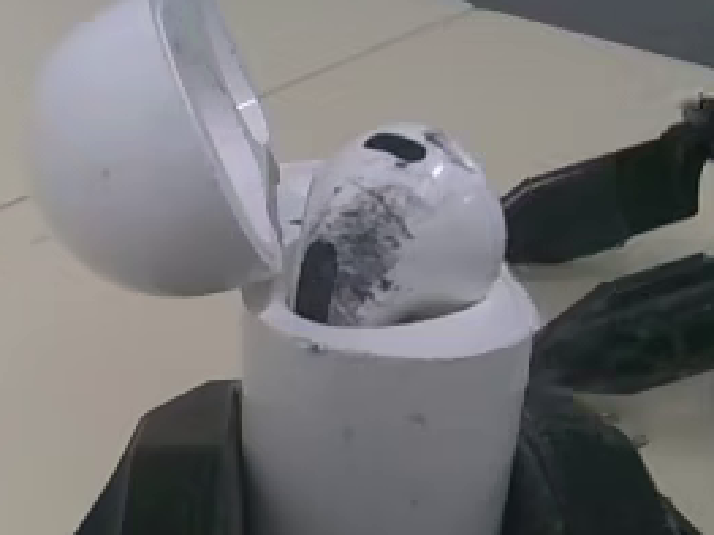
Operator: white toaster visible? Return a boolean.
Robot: False
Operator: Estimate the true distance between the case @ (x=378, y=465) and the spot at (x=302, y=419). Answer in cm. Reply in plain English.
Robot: The distance from the case @ (x=378, y=465) to the spot at (x=302, y=419) is 0.6 cm.
